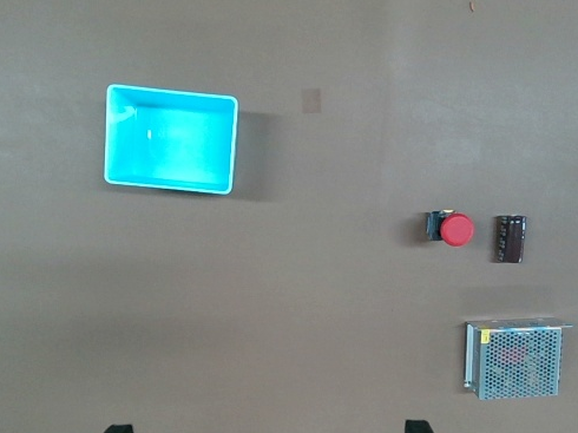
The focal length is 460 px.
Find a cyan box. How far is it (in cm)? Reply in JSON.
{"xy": [171, 140], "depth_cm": 57.6}
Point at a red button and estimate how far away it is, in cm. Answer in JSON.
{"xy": [452, 229], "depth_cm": 53.1}
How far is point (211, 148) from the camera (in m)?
0.58
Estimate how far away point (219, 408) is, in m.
0.64
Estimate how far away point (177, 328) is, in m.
0.62
